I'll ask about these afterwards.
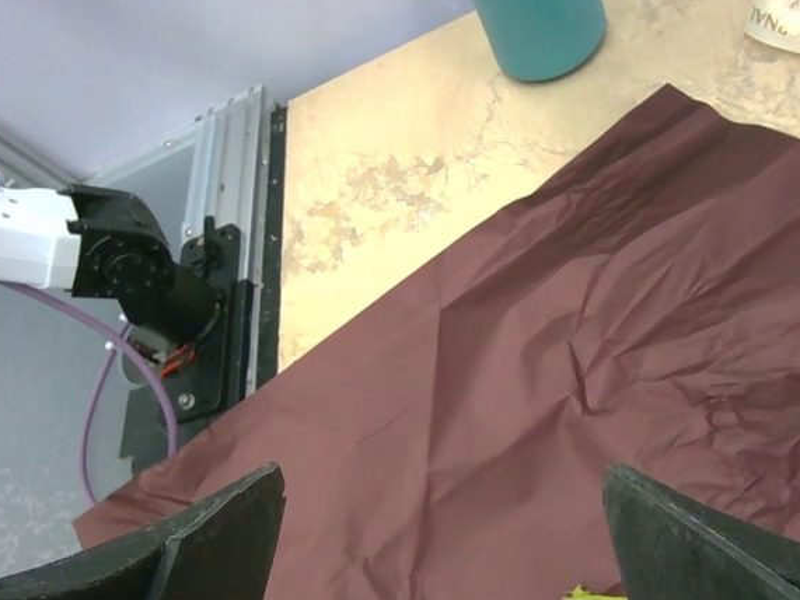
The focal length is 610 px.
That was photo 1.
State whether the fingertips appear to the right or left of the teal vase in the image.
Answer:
Left
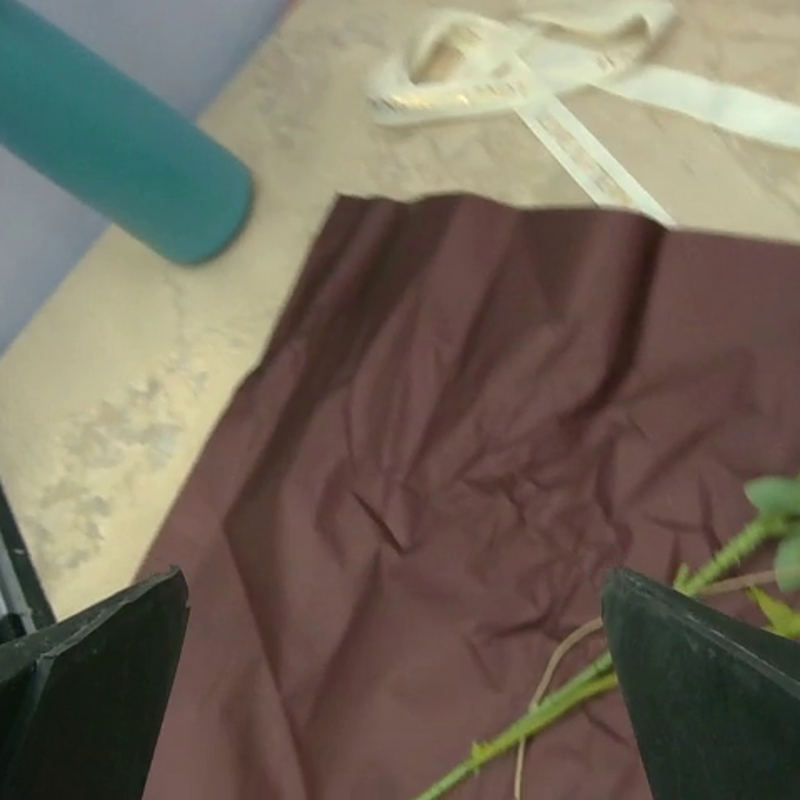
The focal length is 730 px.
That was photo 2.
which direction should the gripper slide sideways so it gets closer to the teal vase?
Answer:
Left
